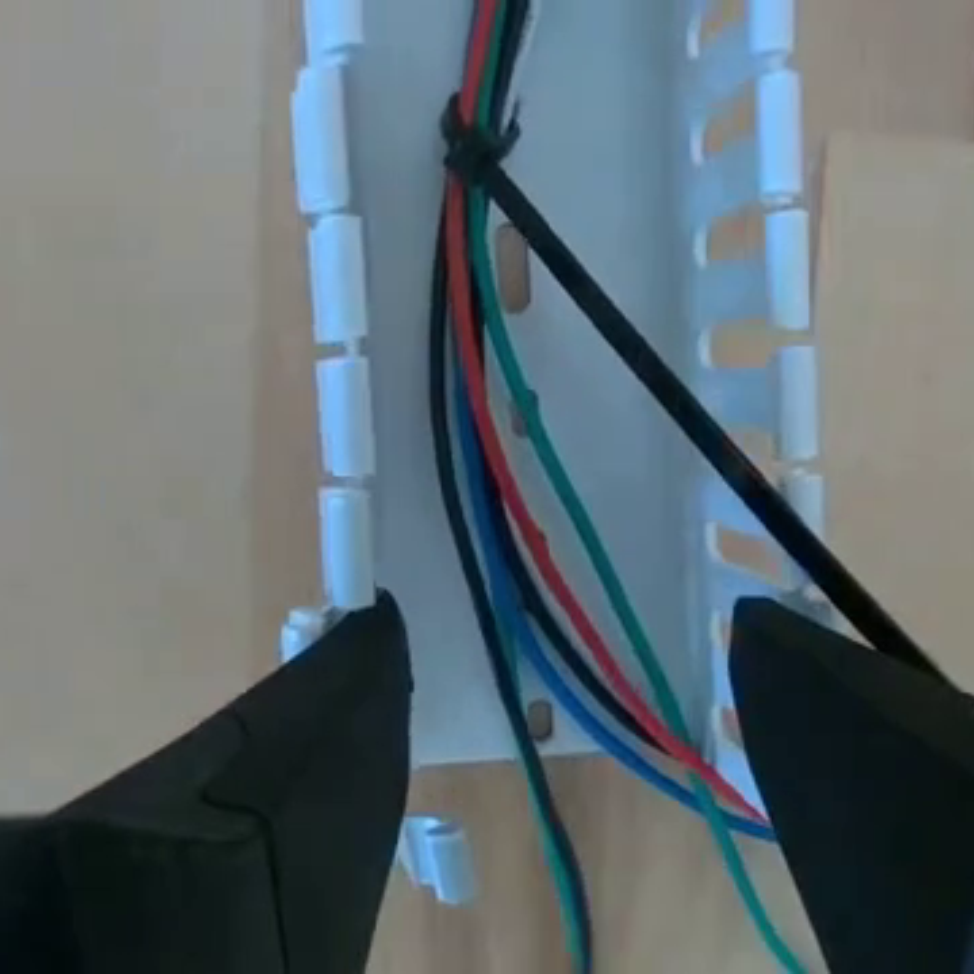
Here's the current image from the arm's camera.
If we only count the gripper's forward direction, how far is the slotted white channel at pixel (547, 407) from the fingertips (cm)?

4.0

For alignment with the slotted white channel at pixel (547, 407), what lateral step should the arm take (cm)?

0.3 left

